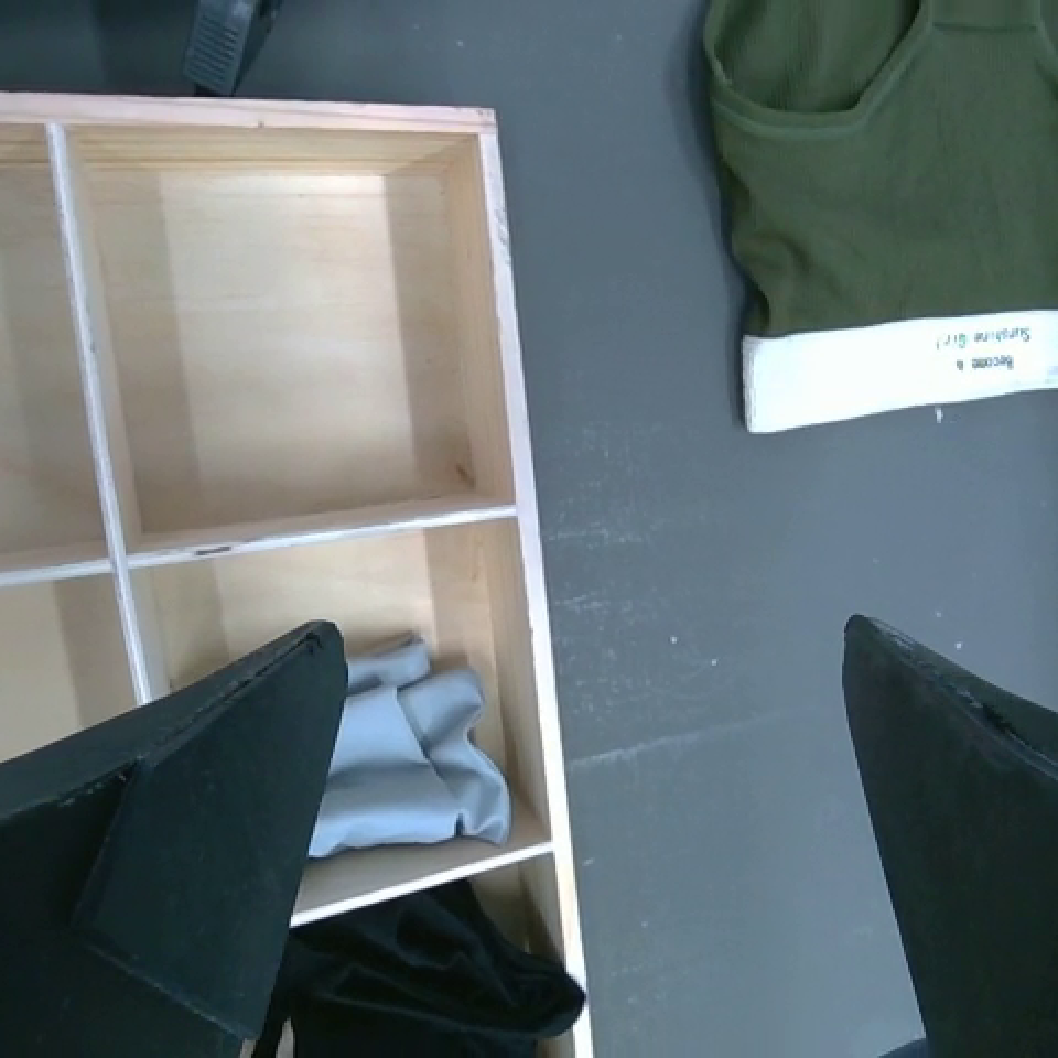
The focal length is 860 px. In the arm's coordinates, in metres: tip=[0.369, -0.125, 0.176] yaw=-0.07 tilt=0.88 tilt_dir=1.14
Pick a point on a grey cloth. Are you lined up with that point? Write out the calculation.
Grey cloth: pixel (408, 776)
Where the gripper would land if lowered straight down: (420, 560)
Offset right in the picture ≈ -0.010 m
Offset up in the picture ≈ -0.065 m
Picture right, in the arm's axes = (cos(yaw), sin(yaw)) = (cos(-0.07), sin(-0.07)) = (0.998, -0.070)
Picture up, in the arm's axes = (-sin(yaw), cos(yaw)) = (0.070, 0.998)
Move = offset right · picture right + offset up · picture up = -0.010 · (0.998, -0.070) + (-0.065) · (0.070, 0.998) = (-0.015, -0.064) m
Target = tip + move = (0.369, -0.125) + (-0.015, -0.064) = (0.354, -0.189) m
Distance to move = √((-0.015)² + (-0.064)²) = 0.066 m
Lined up (within 0.02 m)? 0.066 ≥ 0.02, so no
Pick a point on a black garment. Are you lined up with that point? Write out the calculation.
Black garment: pixel (413, 975)
Where the gripper would land if lowered straight down: (420, 560)
Offset right in the picture ≈ -0.012 m
Offset up in the picture ≈ -0.126 m
Picture right, in the arm's axes = (cos(yaw), sin(yaw)) = (cos(-0.07), sin(-0.07)) = (0.998, -0.070)
Picture up, in the arm's axes = (-sin(yaw), cos(yaw)) = (0.070, 0.998)
Move = offset right · picture right + offset up · picture up = -0.012 · (0.998, -0.070) + (-0.126) · (0.070, 0.998) = (-0.021, -0.125) m
Target = tip + move = (0.369, -0.125) + (-0.021, -0.125) = (0.348, -0.250) m
Distance to move = √((-0.021)² + (-0.125)²) = 0.127 m
Lined up (within 0.02 m)? 0.127 ≥ 0.02, so no
